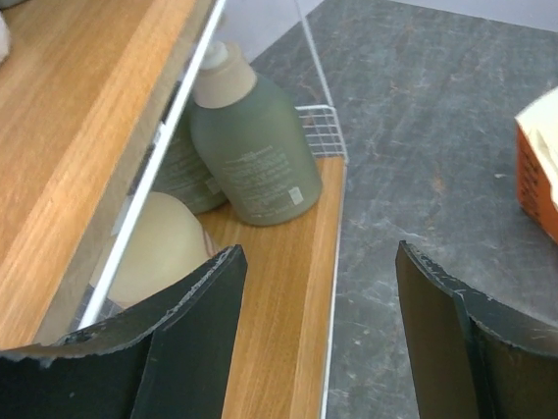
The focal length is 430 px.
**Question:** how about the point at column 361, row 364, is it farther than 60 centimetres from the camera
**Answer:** no

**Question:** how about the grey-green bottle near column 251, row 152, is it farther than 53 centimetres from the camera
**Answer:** no

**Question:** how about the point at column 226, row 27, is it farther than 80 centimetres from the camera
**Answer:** no

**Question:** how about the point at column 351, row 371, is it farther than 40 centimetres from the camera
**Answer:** no

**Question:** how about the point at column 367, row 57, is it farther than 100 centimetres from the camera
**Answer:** no

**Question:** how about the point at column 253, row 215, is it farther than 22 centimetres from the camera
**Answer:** yes

